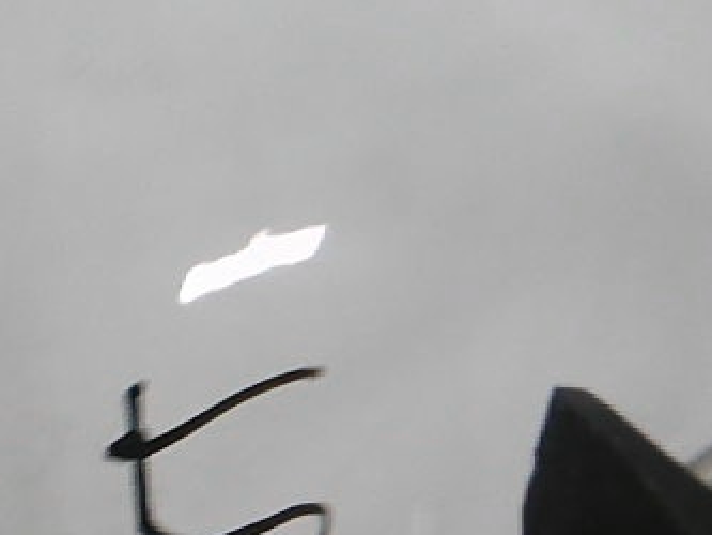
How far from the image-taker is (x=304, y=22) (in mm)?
294

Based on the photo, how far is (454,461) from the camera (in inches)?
13.72

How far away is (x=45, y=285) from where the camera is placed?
234mm

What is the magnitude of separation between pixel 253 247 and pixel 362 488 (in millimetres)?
82

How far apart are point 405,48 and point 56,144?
0.432 feet

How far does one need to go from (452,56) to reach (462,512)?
0.15m

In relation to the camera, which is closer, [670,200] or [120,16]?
[120,16]

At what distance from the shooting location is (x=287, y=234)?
29.0 cm

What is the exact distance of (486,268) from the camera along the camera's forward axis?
36.0 cm

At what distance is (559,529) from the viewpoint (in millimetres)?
114

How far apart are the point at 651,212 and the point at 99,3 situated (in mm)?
274

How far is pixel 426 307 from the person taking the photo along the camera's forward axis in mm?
336

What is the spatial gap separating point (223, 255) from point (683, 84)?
272 millimetres

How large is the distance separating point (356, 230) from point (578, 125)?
132mm

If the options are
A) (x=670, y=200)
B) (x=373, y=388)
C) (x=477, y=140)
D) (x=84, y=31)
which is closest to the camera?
(x=84, y=31)

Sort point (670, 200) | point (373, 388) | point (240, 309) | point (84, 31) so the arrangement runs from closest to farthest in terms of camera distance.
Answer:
point (84, 31)
point (240, 309)
point (373, 388)
point (670, 200)

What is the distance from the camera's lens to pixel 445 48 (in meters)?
0.34

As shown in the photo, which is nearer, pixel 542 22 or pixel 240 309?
pixel 240 309

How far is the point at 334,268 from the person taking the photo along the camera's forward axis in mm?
304

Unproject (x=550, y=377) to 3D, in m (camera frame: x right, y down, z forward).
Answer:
(0.068, 0.038, 0.391)

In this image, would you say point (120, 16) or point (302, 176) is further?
point (302, 176)

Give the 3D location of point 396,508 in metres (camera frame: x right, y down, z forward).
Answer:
(0.011, 0.071, 0.328)

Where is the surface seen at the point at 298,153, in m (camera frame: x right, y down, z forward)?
(-0.016, -0.032, 0.293)
